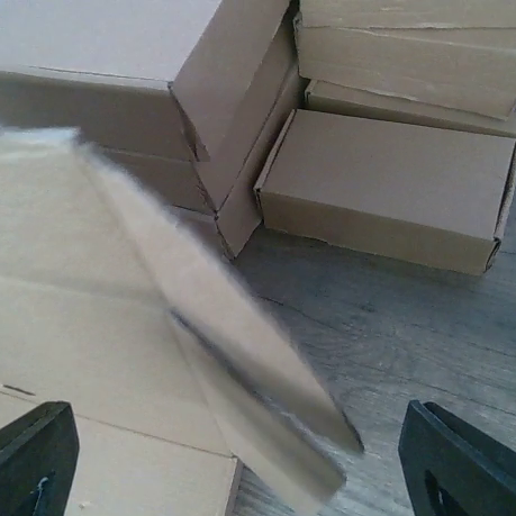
| required jaw opening for the box @ 415,193 | 4.1 in. |
| the box @ 415,193 overall length | 7.1 in. |
| depth to the doubled cardboard @ 467,78 | 12.7 in. |
